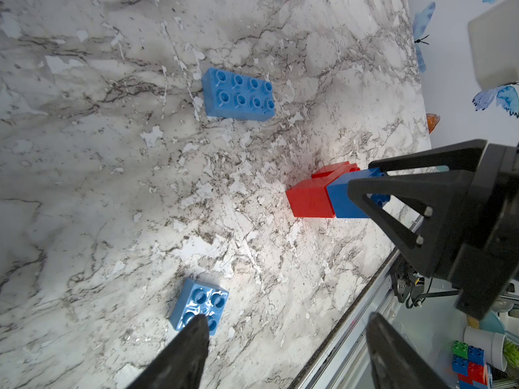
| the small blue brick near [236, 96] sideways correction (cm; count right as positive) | -3.9 |
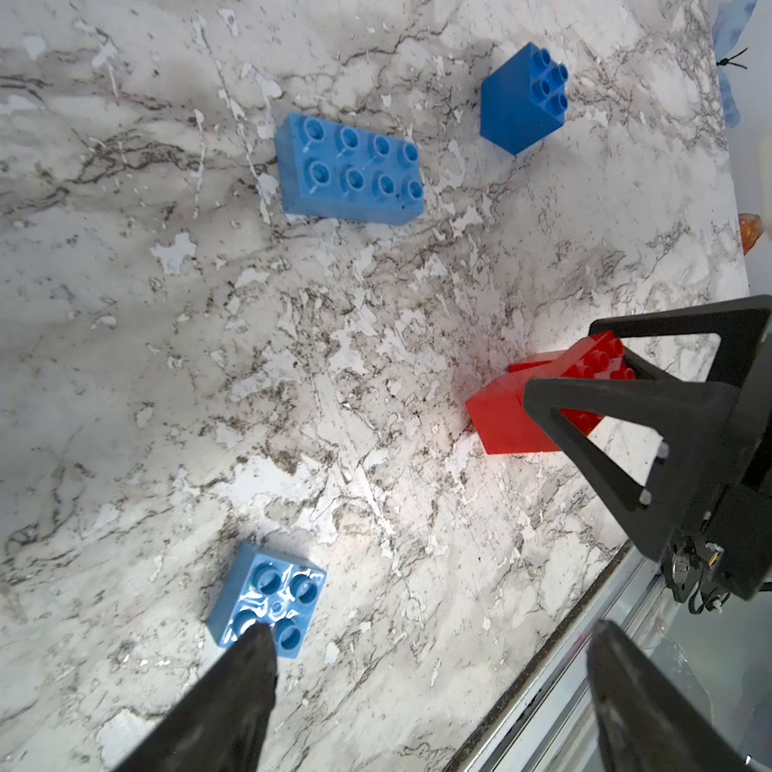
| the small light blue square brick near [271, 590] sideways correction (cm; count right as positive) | -5.8 |
